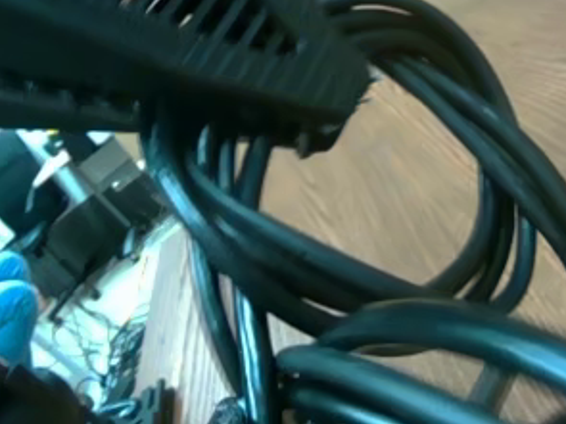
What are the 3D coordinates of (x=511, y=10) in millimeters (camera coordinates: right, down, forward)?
(292, -258, 786)

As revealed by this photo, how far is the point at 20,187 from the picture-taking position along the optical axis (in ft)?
11.650

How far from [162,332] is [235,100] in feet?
2.083

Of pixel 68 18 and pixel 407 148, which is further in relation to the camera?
pixel 407 148

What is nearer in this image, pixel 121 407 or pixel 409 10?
pixel 409 10

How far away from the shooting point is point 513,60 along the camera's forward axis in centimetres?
67.0

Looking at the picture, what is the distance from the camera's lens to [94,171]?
143.79 inches

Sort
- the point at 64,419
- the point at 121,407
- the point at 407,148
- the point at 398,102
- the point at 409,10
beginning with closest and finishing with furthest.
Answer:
1. the point at 409,10
2. the point at 64,419
3. the point at 121,407
4. the point at 407,148
5. the point at 398,102

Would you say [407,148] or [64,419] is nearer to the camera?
[64,419]

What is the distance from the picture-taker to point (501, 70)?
2.200ft

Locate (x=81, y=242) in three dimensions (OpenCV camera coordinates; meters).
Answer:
(-1.174, 0.178, 3.664)

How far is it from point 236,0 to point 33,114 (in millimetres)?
45

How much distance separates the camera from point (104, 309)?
3275 millimetres

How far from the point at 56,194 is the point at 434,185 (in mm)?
3371

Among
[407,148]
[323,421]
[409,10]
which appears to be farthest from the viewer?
[407,148]

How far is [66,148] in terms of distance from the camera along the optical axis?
11.748ft

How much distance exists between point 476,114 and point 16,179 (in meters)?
3.745

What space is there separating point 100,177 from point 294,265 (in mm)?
3721

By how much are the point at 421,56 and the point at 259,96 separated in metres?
0.044

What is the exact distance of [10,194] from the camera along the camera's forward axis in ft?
11.600

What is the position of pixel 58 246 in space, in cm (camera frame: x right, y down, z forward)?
(-129.4, 19.8, 362.3)

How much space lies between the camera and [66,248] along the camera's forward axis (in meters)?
3.637

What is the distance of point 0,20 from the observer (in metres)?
0.096
